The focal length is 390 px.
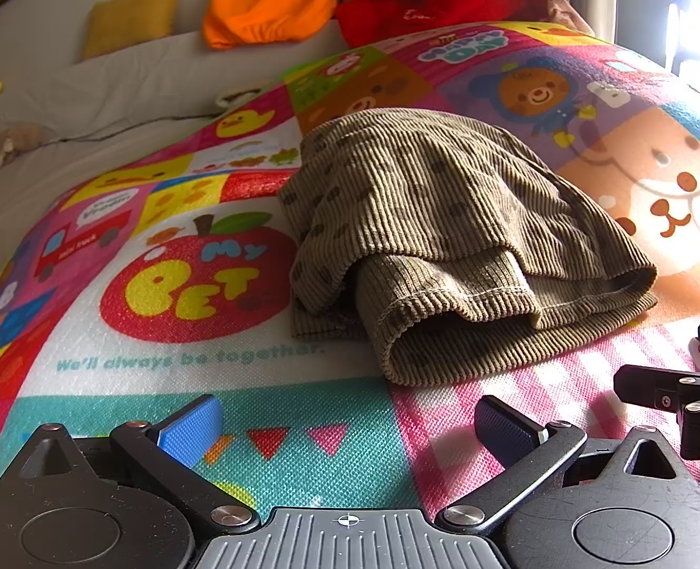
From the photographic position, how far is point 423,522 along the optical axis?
5.9cm

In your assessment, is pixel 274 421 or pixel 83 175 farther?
pixel 83 175

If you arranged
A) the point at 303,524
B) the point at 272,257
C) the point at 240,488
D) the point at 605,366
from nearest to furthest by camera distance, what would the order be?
1. the point at 303,524
2. the point at 240,488
3. the point at 605,366
4. the point at 272,257

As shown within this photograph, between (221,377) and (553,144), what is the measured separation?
37.7cm

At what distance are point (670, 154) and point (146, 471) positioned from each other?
440 mm

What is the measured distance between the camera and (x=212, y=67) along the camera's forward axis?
92.3cm

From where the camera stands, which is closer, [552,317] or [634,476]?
[634,476]

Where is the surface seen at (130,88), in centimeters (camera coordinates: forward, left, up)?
(97.8, 67.3, 61.6)

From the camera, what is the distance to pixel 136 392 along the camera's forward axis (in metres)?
0.158

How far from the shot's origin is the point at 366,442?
14.4 centimetres

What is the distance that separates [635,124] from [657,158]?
48mm

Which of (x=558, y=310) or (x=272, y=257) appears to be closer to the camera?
(x=558, y=310)

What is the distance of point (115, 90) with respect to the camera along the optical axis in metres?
0.987

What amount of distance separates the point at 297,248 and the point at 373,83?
0.409m

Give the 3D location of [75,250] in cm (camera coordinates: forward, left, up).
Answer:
(35.9, 30.3, 4.2)

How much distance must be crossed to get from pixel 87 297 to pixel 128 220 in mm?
170

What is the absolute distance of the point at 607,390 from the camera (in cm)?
16.1

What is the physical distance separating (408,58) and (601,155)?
13.84 inches

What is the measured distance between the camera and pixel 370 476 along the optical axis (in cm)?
13.2

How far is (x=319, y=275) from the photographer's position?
18.7 cm

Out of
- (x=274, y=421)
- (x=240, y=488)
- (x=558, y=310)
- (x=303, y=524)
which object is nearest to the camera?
(x=303, y=524)

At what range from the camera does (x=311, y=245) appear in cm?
19.9

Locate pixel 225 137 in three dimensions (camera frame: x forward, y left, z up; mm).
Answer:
(667, 226, 271)
